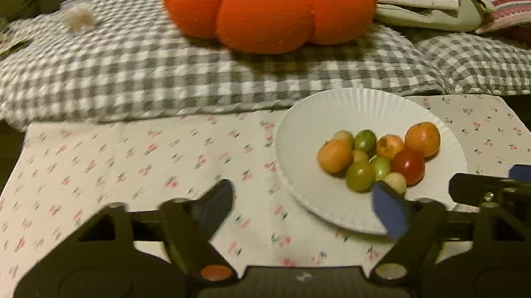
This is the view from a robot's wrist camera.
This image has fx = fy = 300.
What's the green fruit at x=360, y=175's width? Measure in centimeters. 2.8 cm
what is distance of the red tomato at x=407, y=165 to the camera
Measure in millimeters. 283 mm
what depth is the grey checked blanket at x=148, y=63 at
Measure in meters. 0.371 m
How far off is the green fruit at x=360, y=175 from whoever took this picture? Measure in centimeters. 28.1 cm
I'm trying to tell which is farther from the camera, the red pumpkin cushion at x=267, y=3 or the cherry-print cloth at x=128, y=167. the red pumpkin cushion
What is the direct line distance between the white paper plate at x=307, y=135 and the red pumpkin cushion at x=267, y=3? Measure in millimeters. 171 mm
